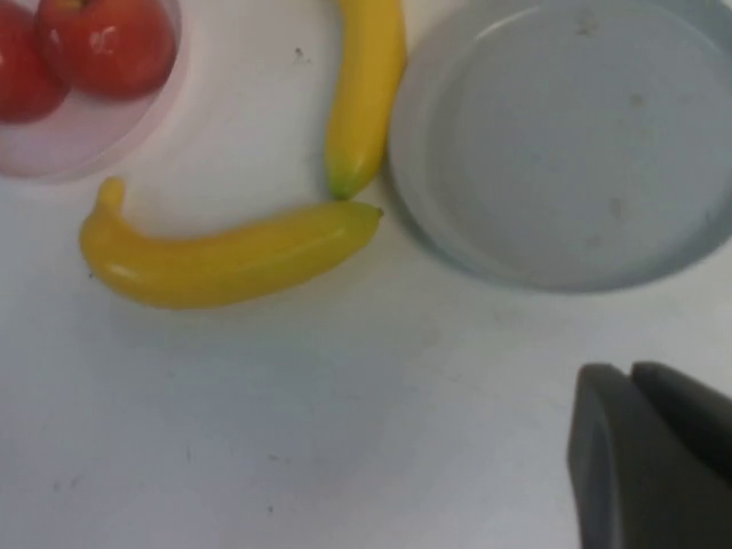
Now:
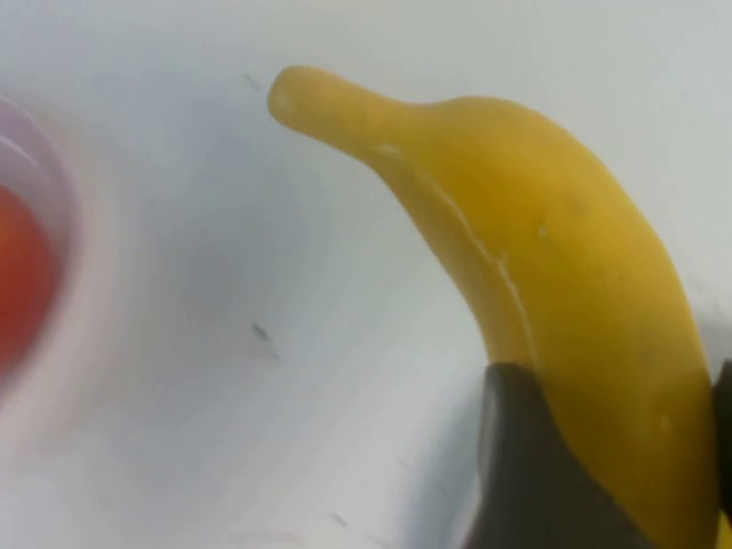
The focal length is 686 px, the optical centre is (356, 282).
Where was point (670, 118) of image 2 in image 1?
out of view
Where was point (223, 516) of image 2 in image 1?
[298, 118]
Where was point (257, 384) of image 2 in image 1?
[313, 51]
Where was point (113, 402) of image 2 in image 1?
[232, 75]
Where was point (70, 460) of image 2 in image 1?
[211, 107]
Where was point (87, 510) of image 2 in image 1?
[222, 128]
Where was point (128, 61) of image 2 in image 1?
out of view
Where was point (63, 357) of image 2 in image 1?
[202, 60]
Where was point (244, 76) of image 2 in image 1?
out of view
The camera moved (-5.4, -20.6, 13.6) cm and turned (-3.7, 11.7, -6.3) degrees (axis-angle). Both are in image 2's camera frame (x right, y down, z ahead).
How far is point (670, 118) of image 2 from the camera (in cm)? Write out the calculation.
Same point in image 1: out of view, so can't triangulate
Depth by eye: about 28.1 cm
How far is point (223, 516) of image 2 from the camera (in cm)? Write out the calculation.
Same point in image 1: (298, 118)
Lens distortion: small
With the camera's turn undone = (298, 118) rotated by (3.7, -11.7, 6.3) degrees = (172, 50)
Parallax in y = 50 - 516 = -466 px
Pixels from centre = 50 - 282 = -232 px
Depth = (focal length * move down - pixels from centre * move ahead) / parallax = (686 * (-20.6) - (-232) * 13.6) / (-466) = (-14131.6 - (-3155.2)) / (-466) = -10976.4 / (-466) = 23.6 cm
